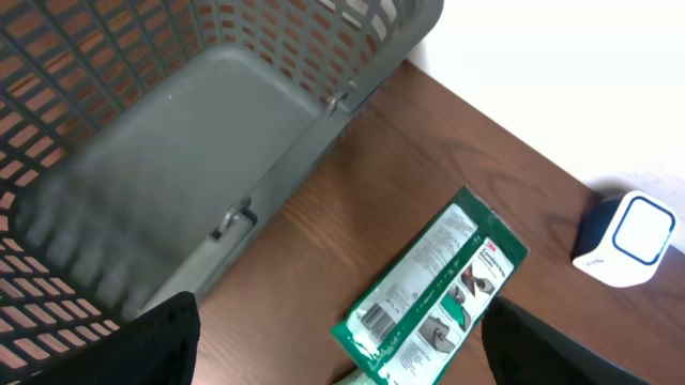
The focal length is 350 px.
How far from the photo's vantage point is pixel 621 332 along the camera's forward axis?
1.684 feet

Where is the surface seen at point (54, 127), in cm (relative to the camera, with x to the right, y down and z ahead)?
(-32.9, -7.4, 38.9)

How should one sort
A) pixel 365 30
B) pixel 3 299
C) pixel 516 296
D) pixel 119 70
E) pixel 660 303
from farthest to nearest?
pixel 660 303, pixel 516 296, pixel 119 70, pixel 365 30, pixel 3 299

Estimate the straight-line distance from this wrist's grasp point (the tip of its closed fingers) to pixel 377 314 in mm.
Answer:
351

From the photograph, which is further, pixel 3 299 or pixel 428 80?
pixel 428 80

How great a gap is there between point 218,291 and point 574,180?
1.926 ft

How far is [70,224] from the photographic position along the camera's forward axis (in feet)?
1.35

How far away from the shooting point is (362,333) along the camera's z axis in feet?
1.36

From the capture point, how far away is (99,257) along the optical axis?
407 millimetres

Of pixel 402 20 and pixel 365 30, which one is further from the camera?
pixel 365 30

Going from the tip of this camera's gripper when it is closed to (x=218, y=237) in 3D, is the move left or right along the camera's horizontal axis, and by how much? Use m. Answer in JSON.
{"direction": "left", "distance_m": 0.066}

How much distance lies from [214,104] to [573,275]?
1.947 feet

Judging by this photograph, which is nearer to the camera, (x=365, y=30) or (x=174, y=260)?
(x=365, y=30)

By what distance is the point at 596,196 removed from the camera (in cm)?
58.5

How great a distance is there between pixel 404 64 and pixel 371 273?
1.179 feet

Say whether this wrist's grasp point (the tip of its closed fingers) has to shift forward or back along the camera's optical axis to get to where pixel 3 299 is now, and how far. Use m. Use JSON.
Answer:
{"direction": "forward", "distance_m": 0.175}

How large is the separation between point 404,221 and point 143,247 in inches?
13.45

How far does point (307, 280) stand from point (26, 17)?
0.39m

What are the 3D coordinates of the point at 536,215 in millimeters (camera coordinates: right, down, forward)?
(305, 36, 551)

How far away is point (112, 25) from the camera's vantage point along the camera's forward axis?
369mm

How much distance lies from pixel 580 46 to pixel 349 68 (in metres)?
0.29

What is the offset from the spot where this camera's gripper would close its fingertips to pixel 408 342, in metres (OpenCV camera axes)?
(0.078, 0.149, 0.327)

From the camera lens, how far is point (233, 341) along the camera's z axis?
0.42 metres

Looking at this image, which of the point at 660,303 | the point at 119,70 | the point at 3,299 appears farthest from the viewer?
the point at 660,303

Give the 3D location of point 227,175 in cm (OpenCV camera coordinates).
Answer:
(-15.8, -2.3, 46.5)

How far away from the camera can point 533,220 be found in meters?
0.55

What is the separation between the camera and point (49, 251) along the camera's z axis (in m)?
0.40
